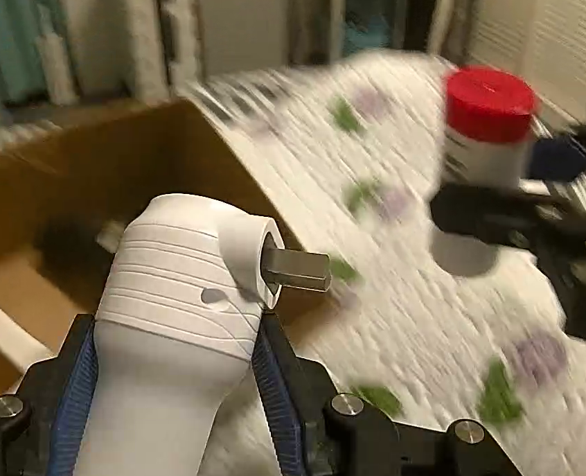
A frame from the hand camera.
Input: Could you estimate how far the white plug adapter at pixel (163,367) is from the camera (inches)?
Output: ~4.0 in
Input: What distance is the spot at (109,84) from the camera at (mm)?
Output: ~1908 mm
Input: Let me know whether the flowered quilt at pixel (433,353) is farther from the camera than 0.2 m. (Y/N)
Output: Y
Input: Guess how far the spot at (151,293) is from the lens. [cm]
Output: ~10.3 cm
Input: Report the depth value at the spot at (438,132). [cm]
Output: ~40.6 cm
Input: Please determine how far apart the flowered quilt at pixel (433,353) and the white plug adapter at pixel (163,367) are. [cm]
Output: ~22.6 cm
